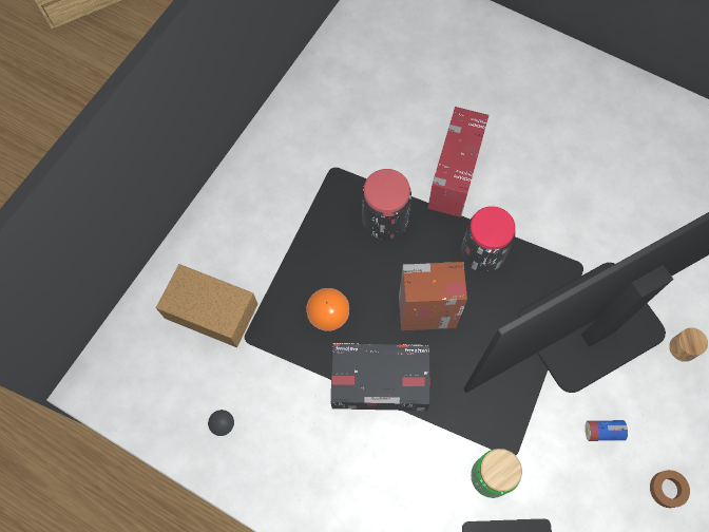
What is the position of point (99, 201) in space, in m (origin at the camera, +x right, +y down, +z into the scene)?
(-0.381, -0.097, 1.139)

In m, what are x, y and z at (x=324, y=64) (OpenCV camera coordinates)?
(-0.061, -0.407, 1.530)

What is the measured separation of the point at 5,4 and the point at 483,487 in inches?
84.59

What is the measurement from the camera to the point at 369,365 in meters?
1.242

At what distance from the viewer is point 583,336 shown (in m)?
1.299

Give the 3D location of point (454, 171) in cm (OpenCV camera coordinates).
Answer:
(17.6, -16.6, 132.7)

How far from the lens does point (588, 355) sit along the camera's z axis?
51.01 inches

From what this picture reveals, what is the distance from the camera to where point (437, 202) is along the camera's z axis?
137.5cm

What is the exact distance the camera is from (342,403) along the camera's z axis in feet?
4.047

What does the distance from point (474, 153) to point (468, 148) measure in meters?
0.014

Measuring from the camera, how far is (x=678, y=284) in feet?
4.430

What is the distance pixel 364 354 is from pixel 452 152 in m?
0.392

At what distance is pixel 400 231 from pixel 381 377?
0.283 metres

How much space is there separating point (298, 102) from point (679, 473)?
962 millimetres

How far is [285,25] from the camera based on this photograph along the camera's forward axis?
1415 millimetres

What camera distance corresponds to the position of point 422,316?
4.100 feet

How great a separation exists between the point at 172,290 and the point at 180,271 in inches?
1.43

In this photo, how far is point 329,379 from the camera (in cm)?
129.8
